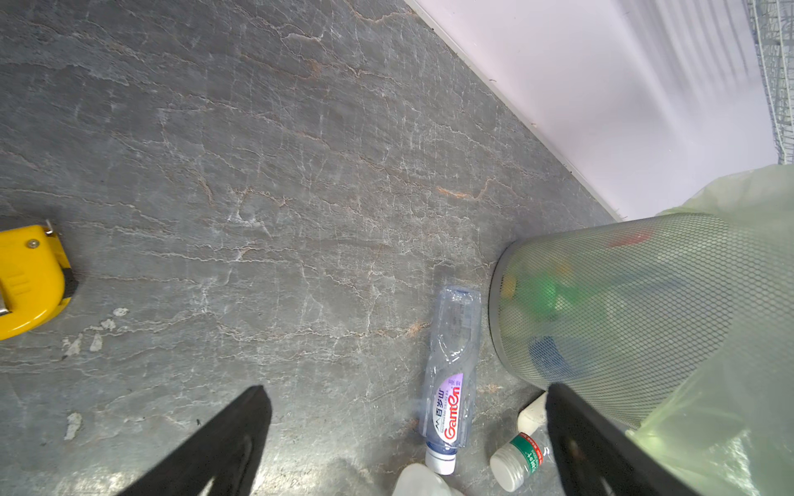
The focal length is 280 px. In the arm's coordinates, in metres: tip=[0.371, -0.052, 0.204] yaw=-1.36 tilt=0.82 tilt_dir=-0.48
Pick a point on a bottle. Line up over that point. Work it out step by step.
Bottle: at (450, 373)
Spot straight below the gripper: (278, 330)
Gap right in the image ~ 0.164 m
Gap up in the image ~ -0.048 m
Image right, in the arm's axes = (cos(yaw), sin(yaw)) = (cos(-1.36), sin(-1.36)) = (0.209, -0.978)
Image up, in the arm's axes = (-sin(yaw), cos(yaw)) = (0.978, 0.209)
Move = gap right * image right + gap up * image up = 0.164 * (0.209, -0.978) + (-0.048) * (0.978, 0.209) = (-0.013, -0.170) m
New position = tip + move = (0.371, -0.052) + (-0.013, -0.170) = (0.358, -0.222) m
Distance to move = sqrt((-0.013)**2 + (-0.170)**2) = 0.170 m
Lined up to begin with (within 0.02 m)? 0.170 >= 0.02, so no
